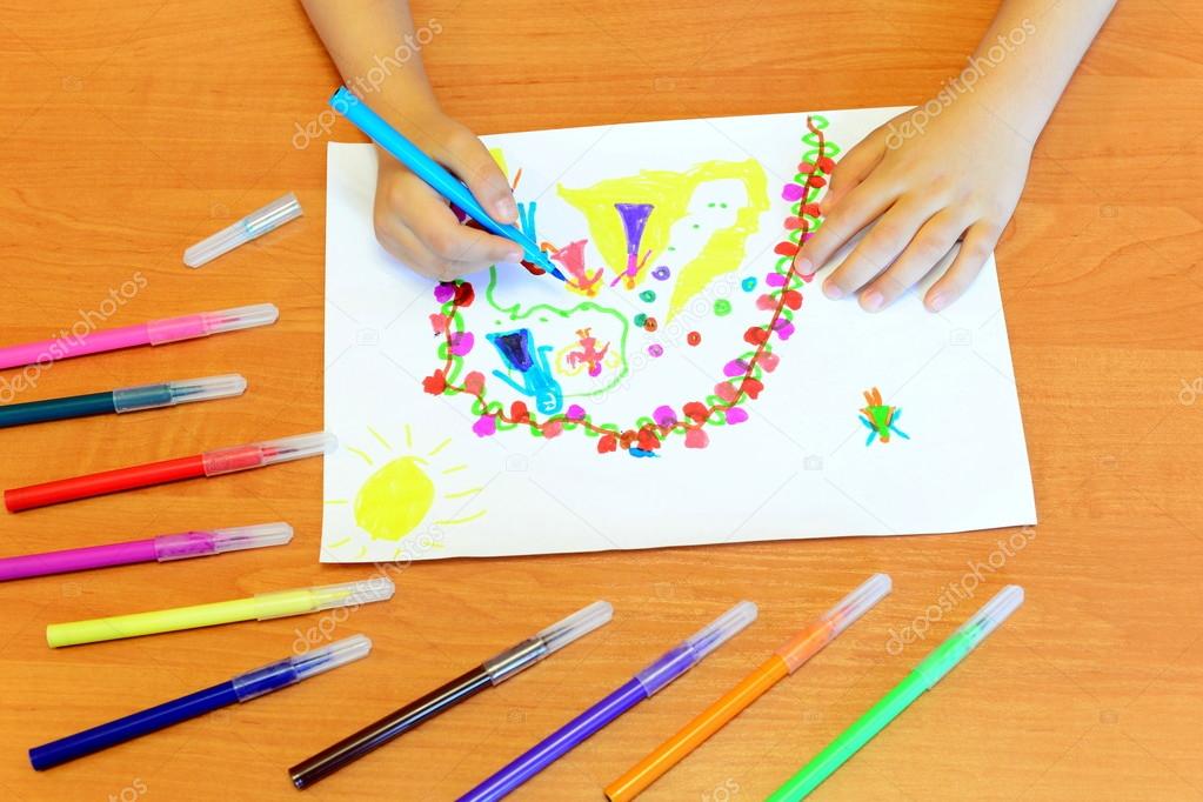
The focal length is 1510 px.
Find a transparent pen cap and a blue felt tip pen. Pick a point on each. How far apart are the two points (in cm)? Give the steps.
Transparent pen cap: pixel (299, 667), depth ~ 59.7 cm
Blue felt tip pen: pixel (200, 702), depth ~ 59.0 cm
Difference in the image plane ~ 3.9 cm
Depth difference = 59.7 - 59.0 = 0.7 cm
Straight-line distance = sqrt(difference in the image plane**2 + depth difference**2) = sqrt(3.9**2 + 0.7**2) = 4.0 cm
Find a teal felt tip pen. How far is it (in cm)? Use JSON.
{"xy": [433, 175], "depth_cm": 63.9}
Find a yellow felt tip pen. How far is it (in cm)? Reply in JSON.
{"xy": [221, 612], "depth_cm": 60.7}
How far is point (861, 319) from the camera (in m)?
0.648
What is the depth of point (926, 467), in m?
0.621
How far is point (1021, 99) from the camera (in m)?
0.662
